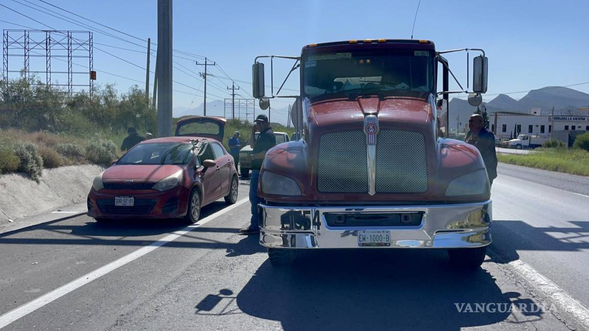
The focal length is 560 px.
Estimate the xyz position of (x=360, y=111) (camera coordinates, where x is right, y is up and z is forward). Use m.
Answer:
(0.75, 0.61, 6.36)

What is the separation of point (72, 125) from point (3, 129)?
504 centimetres

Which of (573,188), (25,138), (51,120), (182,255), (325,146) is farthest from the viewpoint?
(51,120)

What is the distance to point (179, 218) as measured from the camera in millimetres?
10383

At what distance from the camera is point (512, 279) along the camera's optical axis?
620cm

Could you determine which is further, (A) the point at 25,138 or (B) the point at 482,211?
(A) the point at 25,138

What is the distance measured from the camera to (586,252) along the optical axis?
7730 millimetres

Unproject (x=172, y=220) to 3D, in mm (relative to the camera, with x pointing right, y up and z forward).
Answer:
(-2268, -1018, 10383)

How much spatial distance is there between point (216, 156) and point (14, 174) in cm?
418

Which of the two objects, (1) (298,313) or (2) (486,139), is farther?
(2) (486,139)

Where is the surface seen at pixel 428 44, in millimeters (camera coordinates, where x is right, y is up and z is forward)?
(1858, 1674, 7762)

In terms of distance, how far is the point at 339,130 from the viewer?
19.6 ft

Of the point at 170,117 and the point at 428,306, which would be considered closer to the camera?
the point at 428,306

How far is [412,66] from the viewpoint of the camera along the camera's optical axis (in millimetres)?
7727

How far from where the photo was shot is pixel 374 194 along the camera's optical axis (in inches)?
227

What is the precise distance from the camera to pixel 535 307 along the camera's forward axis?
5207mm

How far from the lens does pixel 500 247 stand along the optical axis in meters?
8.00

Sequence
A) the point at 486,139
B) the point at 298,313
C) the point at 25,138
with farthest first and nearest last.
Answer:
1. the point at 25,138
2. the point at 486,139
3. the point at 298,313

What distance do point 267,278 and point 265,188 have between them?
1066mm

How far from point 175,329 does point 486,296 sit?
9.97 ft

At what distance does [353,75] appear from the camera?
25.3ft

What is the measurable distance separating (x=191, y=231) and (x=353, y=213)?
4314mm

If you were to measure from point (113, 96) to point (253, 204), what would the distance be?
31.2 meters
